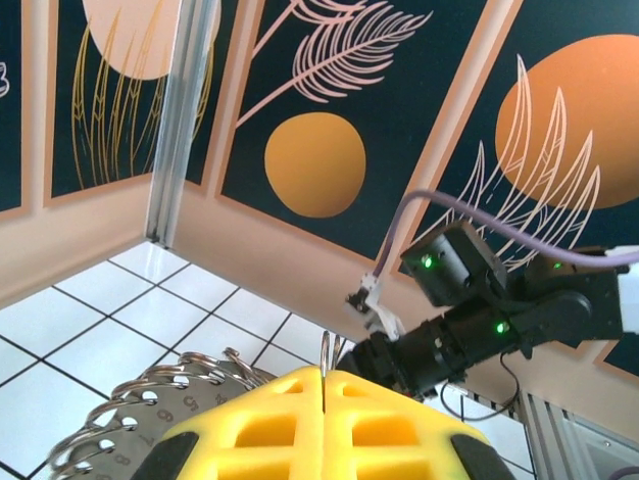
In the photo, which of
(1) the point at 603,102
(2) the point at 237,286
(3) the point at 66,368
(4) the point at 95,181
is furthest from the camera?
(2) the point at 237,286

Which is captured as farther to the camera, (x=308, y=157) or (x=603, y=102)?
(x=308, y=157)

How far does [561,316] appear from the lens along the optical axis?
12.41 inches

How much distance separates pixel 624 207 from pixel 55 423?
0.747m

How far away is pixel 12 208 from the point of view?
0.488 metres

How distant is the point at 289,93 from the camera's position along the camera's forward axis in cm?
65.2

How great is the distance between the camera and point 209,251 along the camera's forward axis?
796 millimetres

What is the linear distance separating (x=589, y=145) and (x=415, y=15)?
11.79 inches

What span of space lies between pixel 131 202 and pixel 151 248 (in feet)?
0.287

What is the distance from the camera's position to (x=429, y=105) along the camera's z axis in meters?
0.598

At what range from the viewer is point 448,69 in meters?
0.574

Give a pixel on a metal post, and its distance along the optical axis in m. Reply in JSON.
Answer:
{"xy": [180, 118], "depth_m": 0.699}

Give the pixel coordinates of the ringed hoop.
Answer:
[134,410]

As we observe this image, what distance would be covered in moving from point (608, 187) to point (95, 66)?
715mm

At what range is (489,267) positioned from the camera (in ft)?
1.108

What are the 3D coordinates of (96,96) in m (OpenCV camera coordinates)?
(-0.302, -0.194, 0.541)

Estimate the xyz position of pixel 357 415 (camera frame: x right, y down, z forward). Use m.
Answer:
(0.007, 0.031, 0.071)

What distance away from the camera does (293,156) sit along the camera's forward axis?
2.250 feet

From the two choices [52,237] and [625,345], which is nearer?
[52,237]
